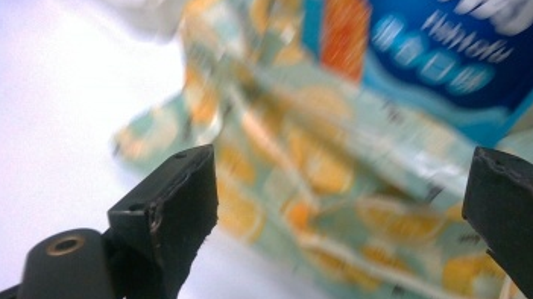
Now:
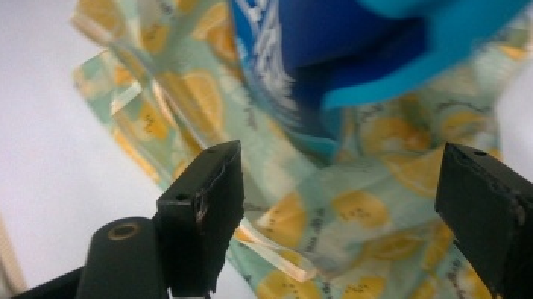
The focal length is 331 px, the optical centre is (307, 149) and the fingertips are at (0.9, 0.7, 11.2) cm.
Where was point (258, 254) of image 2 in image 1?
[422, 297]
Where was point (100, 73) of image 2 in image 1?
[158, 124]
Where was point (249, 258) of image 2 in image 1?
out of view
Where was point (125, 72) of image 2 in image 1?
[202, 108]
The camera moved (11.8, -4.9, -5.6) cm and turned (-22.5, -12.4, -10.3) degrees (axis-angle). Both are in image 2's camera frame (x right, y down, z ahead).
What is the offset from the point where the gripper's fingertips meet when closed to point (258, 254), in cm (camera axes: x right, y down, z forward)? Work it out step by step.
Match in image 1: (422, 297)
Lens distortion: small
Corrected for the turn = (422, 297) rotated by (22.5, 12.4, 10.3) degrees = (475, 189)
Shift in x = 475 - 258 = 217 px
Pixels from centre = 475 - 307 = 168 px
Depth = (focal length * move right - pixels from centre * move ahead) / shift = (331 * 11.8 - 168 * (-5.6)) / 217 = (3905.8 - (-940.8)) / 217 = 4846.6 / 217 = 22.3 cm
Right of the camera = (x - centre x) * depth / focal length = (258 - 307) * 22.3 / 331 = -3.3 cm
Down from the camera = (y - centre y) * depth / focal length = (254 - 149) * 22.3 / 331 = 7.1 cm
Offset = (right, down, depth) - fingertips = (-3.3, 7.1, 22.3) - (0.9, 0.7, 11.2) = (-4.2, 6.4, 11.1) cm
Between the fingers? no
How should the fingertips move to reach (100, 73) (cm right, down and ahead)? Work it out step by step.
Match in image 1: (158, 124)
Lens distortion: small
Corrected for the turn = (158, 124) rotated by (22.5, 12.4, 10.3) degrees = (244, -34)
Shift in x = 244 - 100 = 144 px
Pixels from centre = 244 - 307 = -63 px
Depth = (focal length * move right - pixels from centre * move ahead) / shift = (331 * 11.8 - (-63) * (-5.6)) / 144 = (3905.8 - 352.8) / 144 = 3553 / 144 = 24.7 cm
Right of the camera: about -15.6 cm
Down from the camera: about -5.8 cm
Offset = (right, down, depth) - fingertips = (-15.6, -5.8, 24.7) - (0.9, 0.7, 11.2) = (-16.5, -6.5, 13.5) cm
Between the fingers? no
